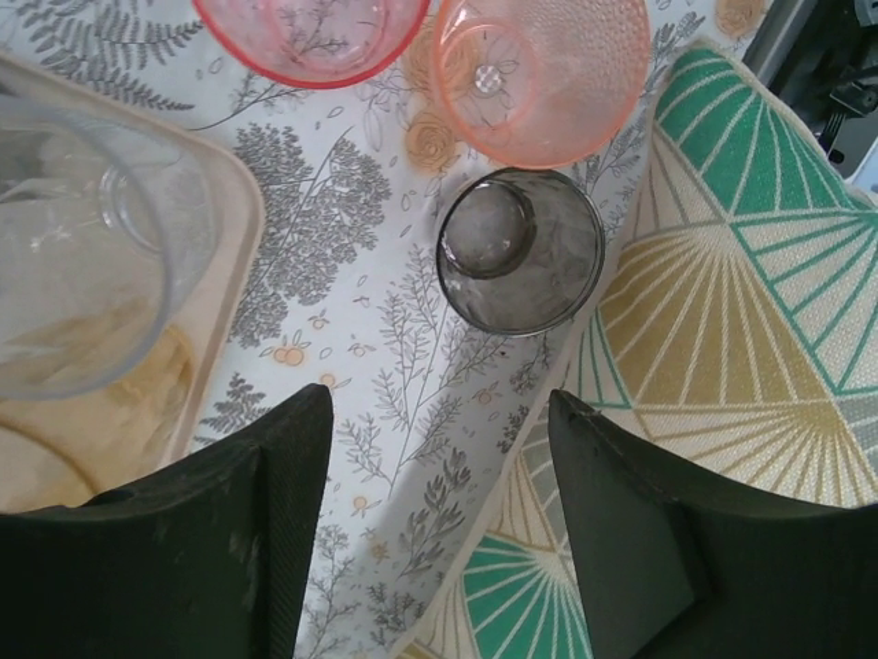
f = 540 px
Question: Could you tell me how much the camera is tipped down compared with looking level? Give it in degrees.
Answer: 69°.

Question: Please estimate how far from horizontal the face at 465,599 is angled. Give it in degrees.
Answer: 65°.

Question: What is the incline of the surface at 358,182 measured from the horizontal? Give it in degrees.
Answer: 0°.

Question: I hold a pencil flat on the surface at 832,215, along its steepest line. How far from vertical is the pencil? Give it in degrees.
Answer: 56°.

